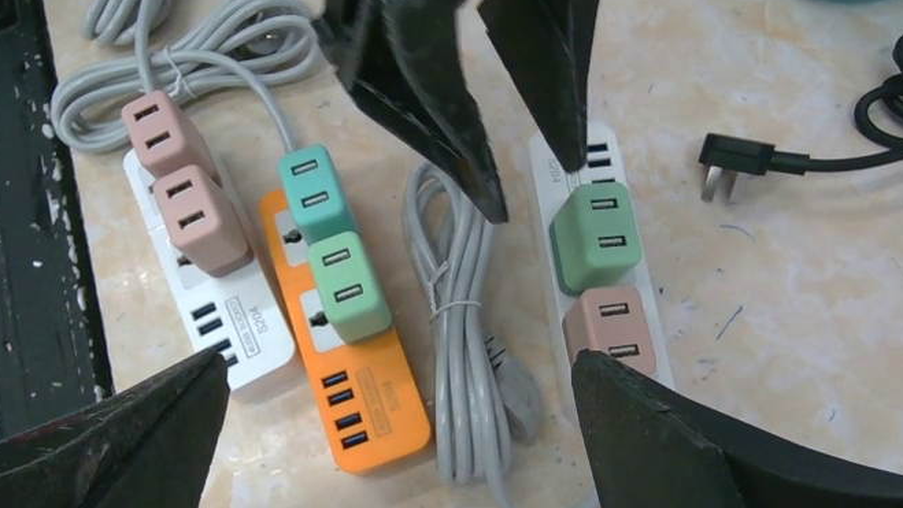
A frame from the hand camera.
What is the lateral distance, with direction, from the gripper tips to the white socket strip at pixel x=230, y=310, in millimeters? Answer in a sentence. To be in line with the white socket strip at pixel x=230, y=310, the fingertips should slide 93 mm to the left.
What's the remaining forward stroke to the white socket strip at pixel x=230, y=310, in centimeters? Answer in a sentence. The approach depth from the fingertips to the white socket strip at pixel x=230, y=310 is about 10.7 cm.
